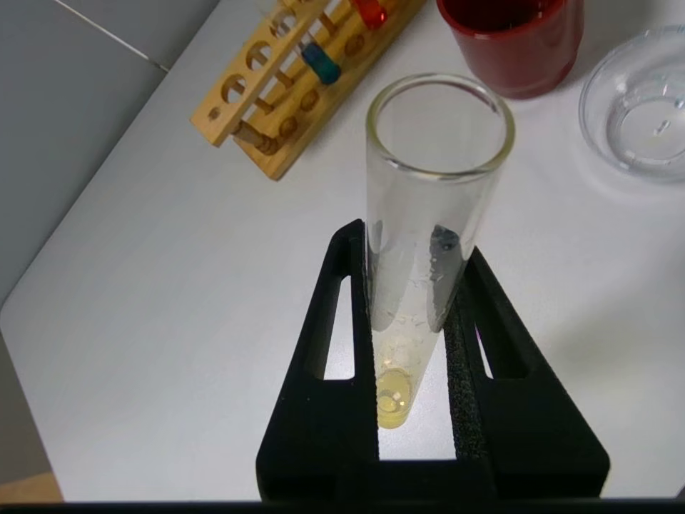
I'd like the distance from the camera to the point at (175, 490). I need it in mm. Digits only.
424
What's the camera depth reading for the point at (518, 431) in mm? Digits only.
70
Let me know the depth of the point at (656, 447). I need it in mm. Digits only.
254
